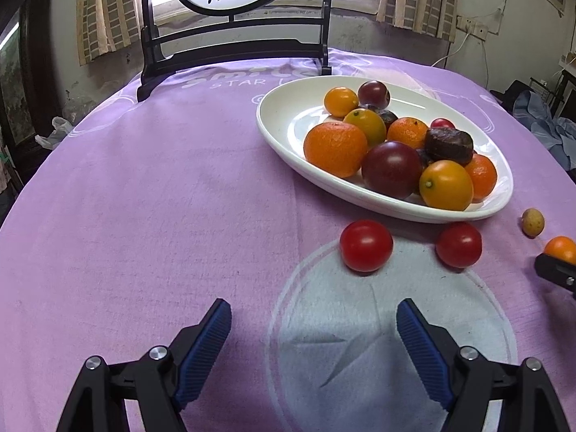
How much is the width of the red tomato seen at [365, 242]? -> Approximately 30 millimeters.
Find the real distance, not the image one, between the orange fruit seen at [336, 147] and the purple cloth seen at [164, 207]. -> Approximately 134 millimeters.
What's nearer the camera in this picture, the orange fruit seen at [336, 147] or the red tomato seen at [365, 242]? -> The red tomato.
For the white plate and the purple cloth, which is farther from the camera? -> The white plate.
